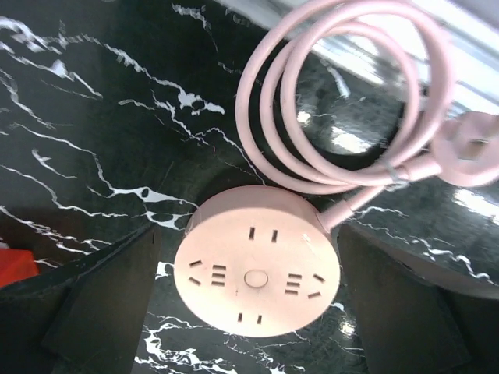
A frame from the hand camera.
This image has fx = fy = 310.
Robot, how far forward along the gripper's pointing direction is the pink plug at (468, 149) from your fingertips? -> 2.9cm
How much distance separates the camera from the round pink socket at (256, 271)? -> 18.0cm
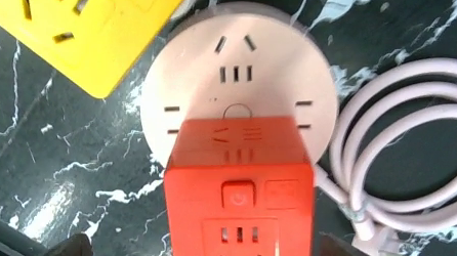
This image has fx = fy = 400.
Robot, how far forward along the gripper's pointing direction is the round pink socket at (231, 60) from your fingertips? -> 8.7cm
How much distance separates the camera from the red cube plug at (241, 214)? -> 15.9cm
